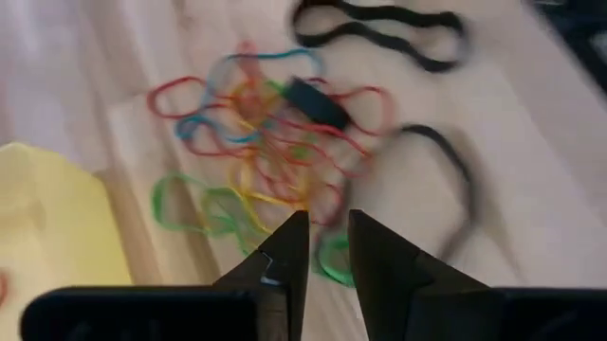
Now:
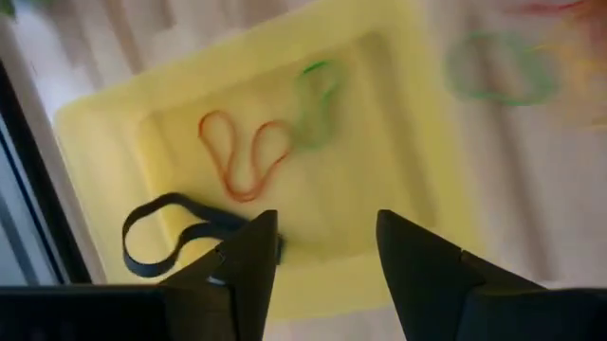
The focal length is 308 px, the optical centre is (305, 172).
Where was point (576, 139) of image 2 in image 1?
hidden
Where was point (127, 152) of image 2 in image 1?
out of view
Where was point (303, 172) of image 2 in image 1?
hidden
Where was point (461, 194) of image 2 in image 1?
hidden
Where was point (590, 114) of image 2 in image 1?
hidden
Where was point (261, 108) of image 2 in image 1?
out of view
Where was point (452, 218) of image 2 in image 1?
out of view
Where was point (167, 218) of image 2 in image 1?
out of view
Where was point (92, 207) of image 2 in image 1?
out of view
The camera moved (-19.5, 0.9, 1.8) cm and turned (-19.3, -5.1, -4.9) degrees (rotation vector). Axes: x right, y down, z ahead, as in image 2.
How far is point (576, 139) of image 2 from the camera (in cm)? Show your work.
Match in image 1: hidden, so can't triangulate
Depth ≈ 21.9 cm
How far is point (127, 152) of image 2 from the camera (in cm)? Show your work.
Match in image 1: out of view, so can't triangulate
Depth ≈ 28.2 cm
